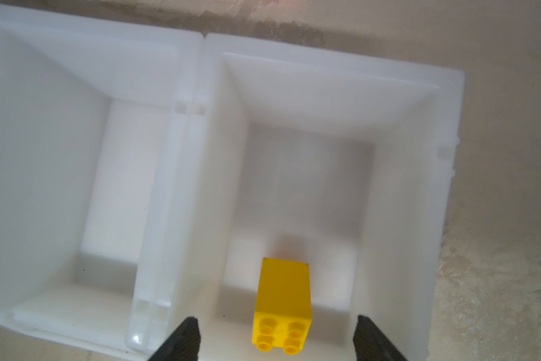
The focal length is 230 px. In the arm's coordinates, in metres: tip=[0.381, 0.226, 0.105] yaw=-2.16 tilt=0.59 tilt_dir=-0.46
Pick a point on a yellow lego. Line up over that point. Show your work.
Yellow lego: pixel (282, 319)
Spot straight below the gripper: (280, 305)
Error right in the picture ~ 0.002 m
Error up in the picture ~ -0.006 m
Picture right, in the arm's axes = (cos(yaw), sin(yaw)) = (cos(-2.16), sin(-2.16)) = (-0.556, -0.831)
Picture up, in the arm's axes = (-sin(yaw), cos(yaw)) = (0.831, -0.556)
Move = error right * picture right + error up * picture up = 0.002 * (-0.556, -0.831) + (-0.006) * (0.831, -0.556) = (-0.006, 0.002) m
Goal = tip + move = (0.381, 0.226) + (-0.006, 0.002) = (0.375, 0.228) m
Length of the move = sqrt((-0.006)**2 + 0.002**2) = 0.006 m
Lined up already (within 0.02 m)? 0.006 < 0.02, so yes
